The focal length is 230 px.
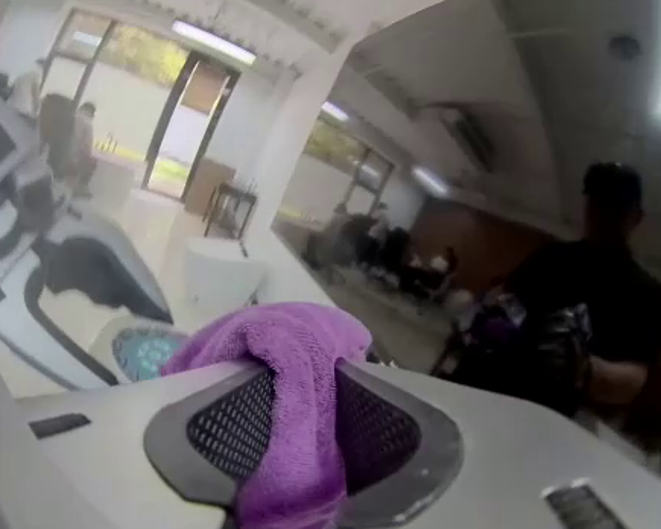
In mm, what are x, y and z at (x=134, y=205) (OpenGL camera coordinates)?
(-2890, 800, -2640)

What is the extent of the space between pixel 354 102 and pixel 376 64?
127 millimetres

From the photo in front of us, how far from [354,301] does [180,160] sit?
3.93 metres

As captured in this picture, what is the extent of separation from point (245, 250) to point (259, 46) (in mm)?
3089

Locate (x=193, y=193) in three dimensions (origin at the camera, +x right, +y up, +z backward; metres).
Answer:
(-2.176, 1.094, -3.174)

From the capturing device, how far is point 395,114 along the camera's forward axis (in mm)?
397

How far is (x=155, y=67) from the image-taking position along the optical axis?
210.5 centimetres

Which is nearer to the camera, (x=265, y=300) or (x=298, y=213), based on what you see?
(x=298, y=213)

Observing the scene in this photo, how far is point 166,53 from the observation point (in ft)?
6.78

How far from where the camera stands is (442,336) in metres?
0.26

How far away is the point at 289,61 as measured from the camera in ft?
8.65

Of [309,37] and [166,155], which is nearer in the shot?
[309,37]

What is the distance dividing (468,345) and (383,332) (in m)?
0.12

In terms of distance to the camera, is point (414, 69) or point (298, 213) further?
point (298, 213)

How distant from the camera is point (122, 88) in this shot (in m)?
2.01

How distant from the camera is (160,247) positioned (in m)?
2.25

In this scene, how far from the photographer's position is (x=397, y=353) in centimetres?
30.4

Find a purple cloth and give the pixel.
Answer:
[286,415]
